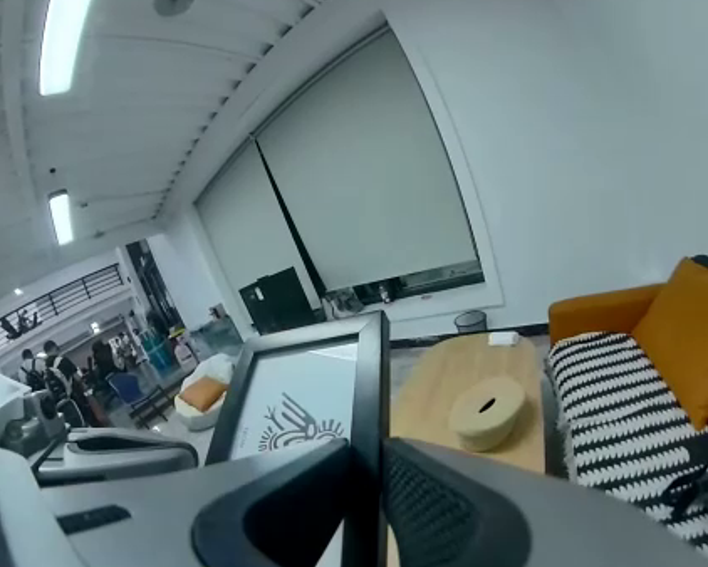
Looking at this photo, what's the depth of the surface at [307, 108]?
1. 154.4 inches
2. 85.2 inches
2. 85.2 inches
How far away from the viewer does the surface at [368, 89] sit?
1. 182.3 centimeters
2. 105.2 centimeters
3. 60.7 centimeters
1. 182.3 centimeters
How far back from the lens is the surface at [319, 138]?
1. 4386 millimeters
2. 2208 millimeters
2. 2208 millimeters
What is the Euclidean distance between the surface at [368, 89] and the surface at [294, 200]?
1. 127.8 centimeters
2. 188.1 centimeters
1. 127.8 centimeters
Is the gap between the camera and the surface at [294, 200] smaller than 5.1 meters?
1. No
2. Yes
2. Yes
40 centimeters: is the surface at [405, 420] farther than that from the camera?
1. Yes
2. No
1. Yes
